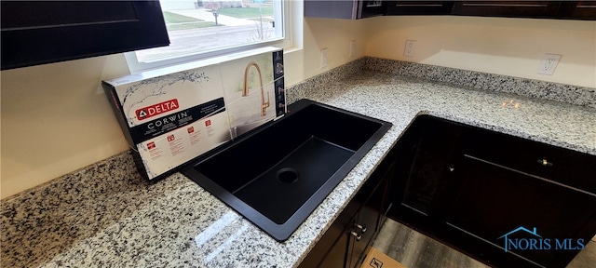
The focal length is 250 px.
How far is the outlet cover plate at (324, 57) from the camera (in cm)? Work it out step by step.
Opposite edges: (323, 48), (323, 67)
Real size ≈ 11.7 cm
Size in the image = 67 - 48 = 19 px
Depth = focal length * real size / size in the image = 250 * 11.7 / 19 = 153.9 cm
